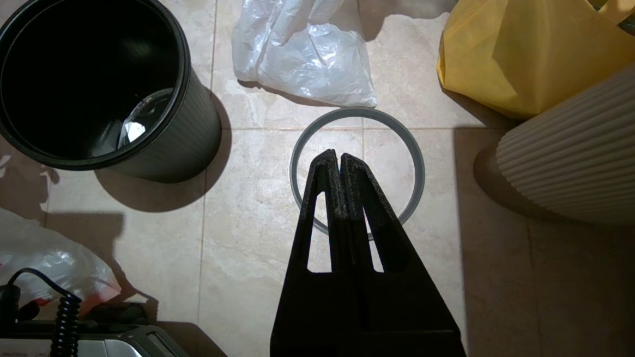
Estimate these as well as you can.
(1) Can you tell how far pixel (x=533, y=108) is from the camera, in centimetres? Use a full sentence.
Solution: Pixel (x=533, y=108) lies at roughly 55.8 cm from the camera.
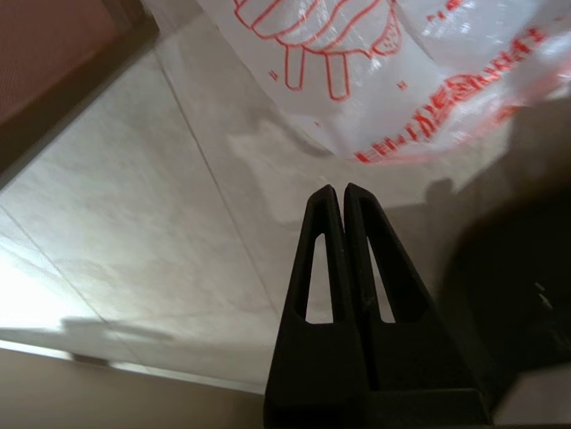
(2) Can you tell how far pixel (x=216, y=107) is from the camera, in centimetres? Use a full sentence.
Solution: Pixel (x=216, y=107) lies at roughly 44.3 cm from the camera.
